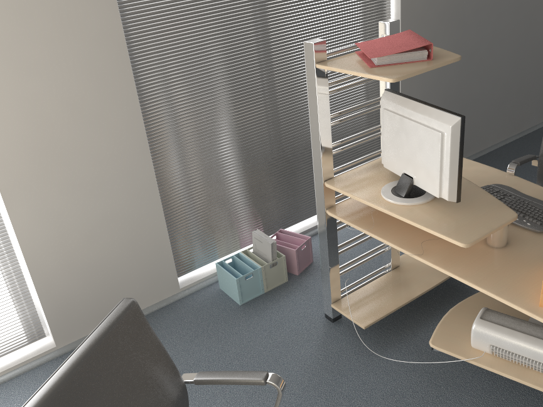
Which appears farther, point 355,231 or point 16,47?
point 355,231

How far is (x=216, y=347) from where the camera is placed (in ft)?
10.1

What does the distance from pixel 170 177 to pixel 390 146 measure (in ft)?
4.46

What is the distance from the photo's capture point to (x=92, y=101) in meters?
2.82

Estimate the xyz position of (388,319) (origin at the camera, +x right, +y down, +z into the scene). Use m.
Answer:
(0.66, 0.65, 3.14)

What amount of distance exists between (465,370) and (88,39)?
246 centimetres

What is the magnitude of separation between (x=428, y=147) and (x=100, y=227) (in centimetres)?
181

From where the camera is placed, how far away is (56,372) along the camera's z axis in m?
1.50

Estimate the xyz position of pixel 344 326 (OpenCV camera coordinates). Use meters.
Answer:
(0.41, 0.69, 3.13)

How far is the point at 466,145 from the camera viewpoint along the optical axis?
15.9 feet

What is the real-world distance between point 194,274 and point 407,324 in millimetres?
1391

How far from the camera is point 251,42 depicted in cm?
334

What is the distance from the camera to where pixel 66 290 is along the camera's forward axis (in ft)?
10.1

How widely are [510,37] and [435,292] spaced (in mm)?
2584

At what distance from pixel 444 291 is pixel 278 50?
178 centimetres

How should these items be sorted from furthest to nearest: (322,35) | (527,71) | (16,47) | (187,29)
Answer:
(527,71)
(322,35)
(187,29)
(16,47)

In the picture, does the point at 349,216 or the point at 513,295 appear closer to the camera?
the point at 513,295

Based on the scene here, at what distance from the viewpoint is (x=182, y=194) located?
3398 millimetres

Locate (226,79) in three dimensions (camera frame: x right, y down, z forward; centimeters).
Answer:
(-27, -74, 332)

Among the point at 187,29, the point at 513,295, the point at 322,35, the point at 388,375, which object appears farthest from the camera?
the point at 322,35

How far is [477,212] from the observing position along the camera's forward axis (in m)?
2.34

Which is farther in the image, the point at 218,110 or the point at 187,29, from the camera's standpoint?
the point at 218,110

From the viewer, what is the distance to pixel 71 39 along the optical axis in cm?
267
